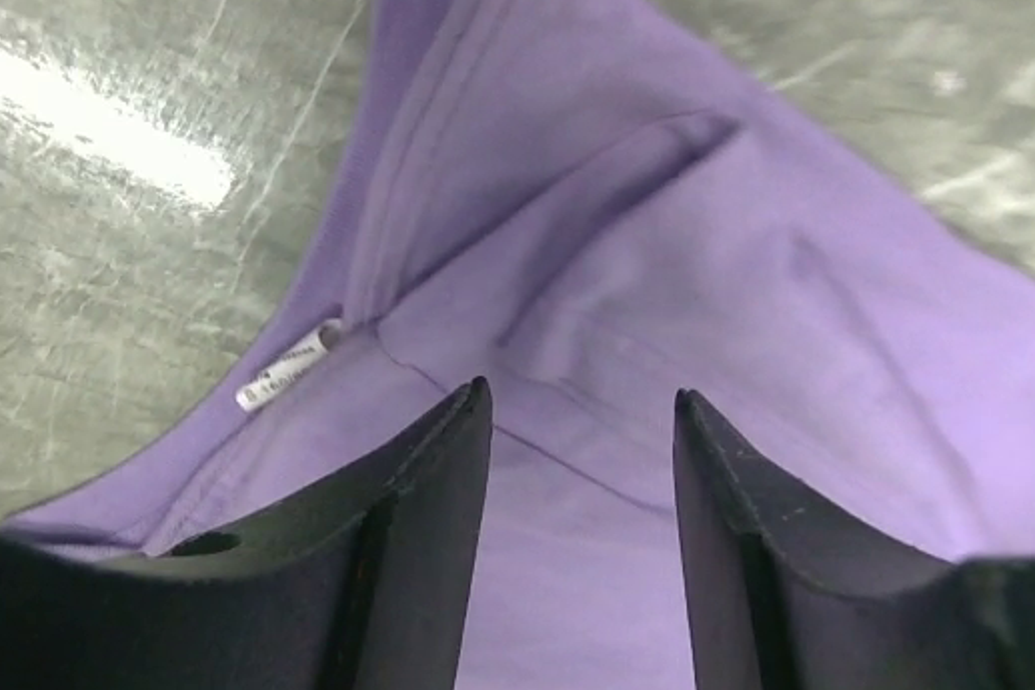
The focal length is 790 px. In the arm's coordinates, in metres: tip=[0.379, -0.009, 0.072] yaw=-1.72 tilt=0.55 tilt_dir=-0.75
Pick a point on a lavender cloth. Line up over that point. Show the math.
Lavender cloth: at (581, 215)
Where the gripper would land: (519, 296)
Error right in the picture ≈ 0.016 m
Error up in the picture ≈ 0.019 m
Picture right, in the arm's axes = (cos(yaw), sin(yaw)) = (cos(-1.72), sin(-1.72)) = (-0.149, -0.989)
Picture up, in the arm's axes = (-sin(yaw), cos(yaw)) = (0.989, -0.149)
Move = error right · picture right + error up · picture up = 0.016 · (-0.149, -0.989) + 0.019 · (0.989, -0.149) = (0.016, -0.019) m
Target = tip + move = (0.379, -0.009) + (0.016, -0.019) = (0.395, -0.028) m
Length of the move = √(0.016² + (-0.019)²) = 0.025 m
Already lined up (within 0.02 m)? 0.025 ≥ 0.02, so no
